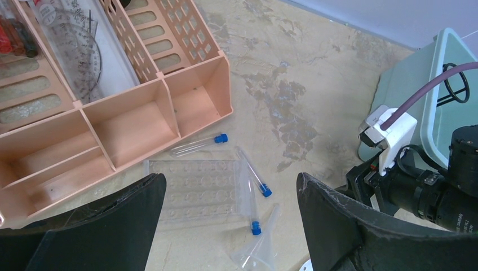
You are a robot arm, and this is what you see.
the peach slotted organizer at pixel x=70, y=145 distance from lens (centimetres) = 26.9
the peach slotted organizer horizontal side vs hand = left
